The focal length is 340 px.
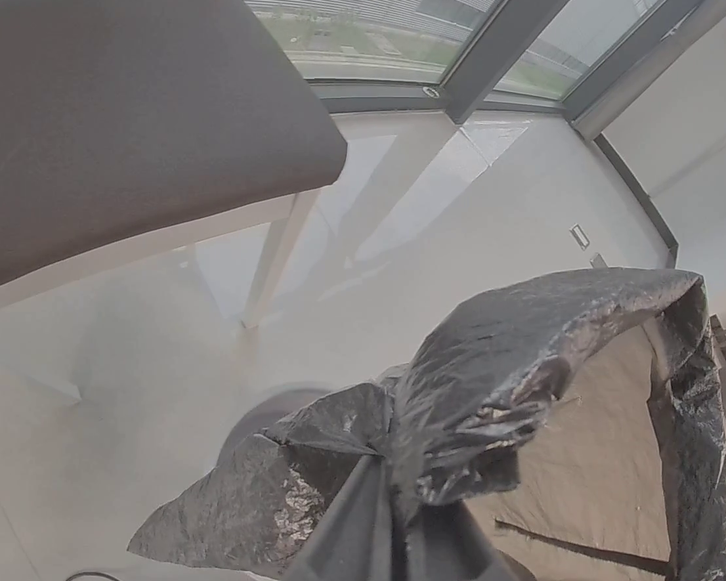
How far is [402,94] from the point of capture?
104.5cm

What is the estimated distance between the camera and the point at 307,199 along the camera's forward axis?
0.314 m

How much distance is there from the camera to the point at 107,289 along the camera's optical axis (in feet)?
1.731

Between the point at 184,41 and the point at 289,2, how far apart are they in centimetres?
56.6

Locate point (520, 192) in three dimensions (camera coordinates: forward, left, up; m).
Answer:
(1.229, -0.621, 0.388)

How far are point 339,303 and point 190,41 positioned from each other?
546 millimetres

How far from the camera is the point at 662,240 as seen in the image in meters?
2.034

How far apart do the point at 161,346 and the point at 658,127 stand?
9.896 feet

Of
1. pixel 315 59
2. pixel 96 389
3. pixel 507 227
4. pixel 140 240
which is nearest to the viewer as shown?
pixel 140 240

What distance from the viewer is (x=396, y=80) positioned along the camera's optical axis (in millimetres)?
1067

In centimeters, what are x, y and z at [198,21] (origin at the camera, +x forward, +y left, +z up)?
(26.6, 17.1, 26.6)

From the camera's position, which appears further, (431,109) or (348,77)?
(431,109)

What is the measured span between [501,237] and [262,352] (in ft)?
2.701

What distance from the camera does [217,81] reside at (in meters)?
0.243

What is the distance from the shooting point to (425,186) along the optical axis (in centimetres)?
98.4

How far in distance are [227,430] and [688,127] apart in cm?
303.8

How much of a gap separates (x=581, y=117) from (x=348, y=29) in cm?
207.1

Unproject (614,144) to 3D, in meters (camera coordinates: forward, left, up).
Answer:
(2.053, -1.908, 1.104)

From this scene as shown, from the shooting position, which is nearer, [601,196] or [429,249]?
[429,249]

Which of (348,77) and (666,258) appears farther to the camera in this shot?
(666,258)

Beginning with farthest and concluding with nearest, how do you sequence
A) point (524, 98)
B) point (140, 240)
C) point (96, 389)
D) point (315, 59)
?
point (524, 98)
point (315, 59)
point (96, 389)
point (140, 240)

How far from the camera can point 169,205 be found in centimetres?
20.1

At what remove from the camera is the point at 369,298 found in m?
0.752
